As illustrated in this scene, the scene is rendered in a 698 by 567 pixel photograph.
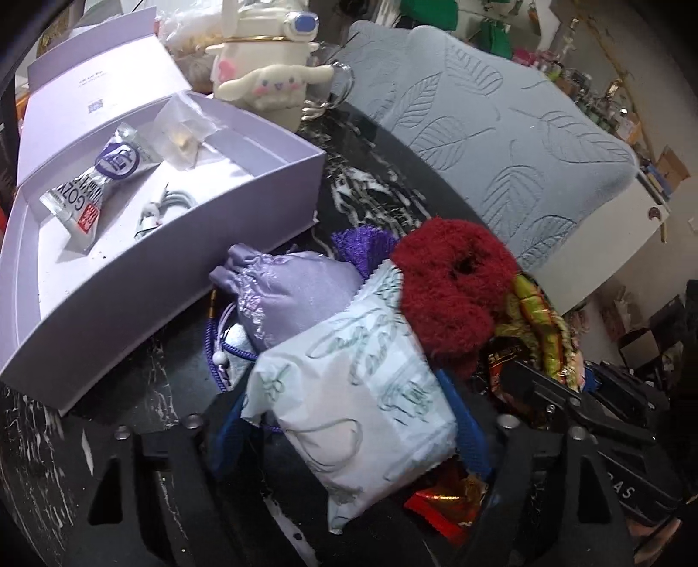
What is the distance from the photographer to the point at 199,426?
68mm

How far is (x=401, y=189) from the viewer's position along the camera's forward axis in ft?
0.789

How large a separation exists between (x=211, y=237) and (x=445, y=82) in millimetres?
452

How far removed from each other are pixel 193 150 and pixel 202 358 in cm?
19.9

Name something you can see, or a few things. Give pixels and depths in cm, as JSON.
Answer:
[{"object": "open lilac box", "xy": [131, 270], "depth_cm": 8.7}, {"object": "red wrapper", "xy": [445, 501], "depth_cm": 8.4}, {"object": "lilac drawstring pouch", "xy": [288, 292], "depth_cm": 11.3}, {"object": "dark red fuzzy scrunchie", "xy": [453, 283], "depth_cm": 12.3}, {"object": "purple tassel", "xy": [357, 244], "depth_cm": 17.6}, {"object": "white packet", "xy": [362, 392], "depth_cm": 7.8}]

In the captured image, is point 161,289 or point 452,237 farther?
point 452,237

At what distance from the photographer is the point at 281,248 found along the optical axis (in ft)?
0.555

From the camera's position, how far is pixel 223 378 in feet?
0.384

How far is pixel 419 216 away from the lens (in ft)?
0.727

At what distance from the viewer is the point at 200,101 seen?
7.20 inches

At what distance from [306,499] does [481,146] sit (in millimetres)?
448

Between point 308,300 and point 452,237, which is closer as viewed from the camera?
point 308,300

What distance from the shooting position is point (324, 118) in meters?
0.310

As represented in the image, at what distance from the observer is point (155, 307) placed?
111 mm

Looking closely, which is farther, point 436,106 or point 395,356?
point 436,106

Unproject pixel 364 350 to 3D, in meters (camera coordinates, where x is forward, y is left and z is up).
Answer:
(0.083, -0.005, -0.018)

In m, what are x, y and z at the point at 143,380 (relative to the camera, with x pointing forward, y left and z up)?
(0.105, 0.107, -0.045)

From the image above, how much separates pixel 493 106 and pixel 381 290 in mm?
405
